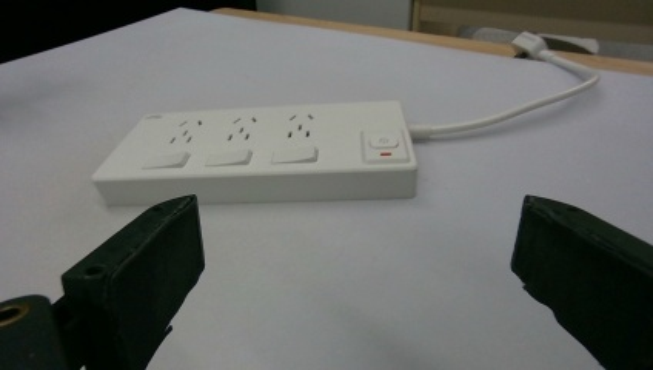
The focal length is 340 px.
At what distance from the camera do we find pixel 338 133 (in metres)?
0.234

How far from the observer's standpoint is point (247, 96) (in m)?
0.344

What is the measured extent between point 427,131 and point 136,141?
0.720ft

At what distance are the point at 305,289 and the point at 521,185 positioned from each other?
15.3cm

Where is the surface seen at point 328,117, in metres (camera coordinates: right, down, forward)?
(0.002, -0.050, 0.250)

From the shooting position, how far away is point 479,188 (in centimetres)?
21.6

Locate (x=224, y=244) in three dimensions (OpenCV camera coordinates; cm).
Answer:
(-6.0, 3.5, 19.9)

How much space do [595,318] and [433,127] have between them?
7.97 inches

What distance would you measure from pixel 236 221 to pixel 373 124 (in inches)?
4.55

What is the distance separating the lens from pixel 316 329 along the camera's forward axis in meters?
0.155

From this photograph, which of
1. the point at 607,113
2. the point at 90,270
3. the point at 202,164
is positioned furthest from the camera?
the point at 607,113

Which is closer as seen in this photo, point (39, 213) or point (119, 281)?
point (119, 281)

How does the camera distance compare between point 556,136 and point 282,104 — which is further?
point 282,104

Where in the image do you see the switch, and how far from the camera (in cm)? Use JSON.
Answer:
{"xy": [384, 142], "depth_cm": 21.7}

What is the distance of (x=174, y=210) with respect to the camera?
8.2 centimetres

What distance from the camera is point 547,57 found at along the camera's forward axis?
346 millimetres

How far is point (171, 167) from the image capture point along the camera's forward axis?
219 mm

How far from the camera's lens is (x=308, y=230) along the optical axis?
20.2cm
